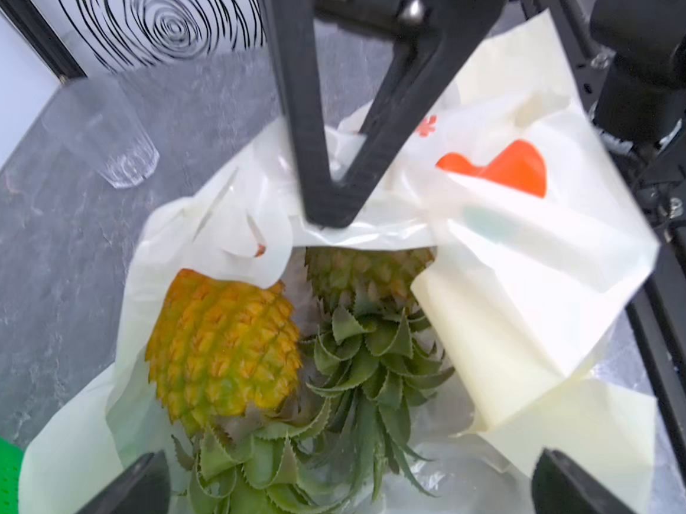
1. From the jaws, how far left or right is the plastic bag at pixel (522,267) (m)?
right 0.060 m
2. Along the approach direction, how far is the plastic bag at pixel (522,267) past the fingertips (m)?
0.057 m
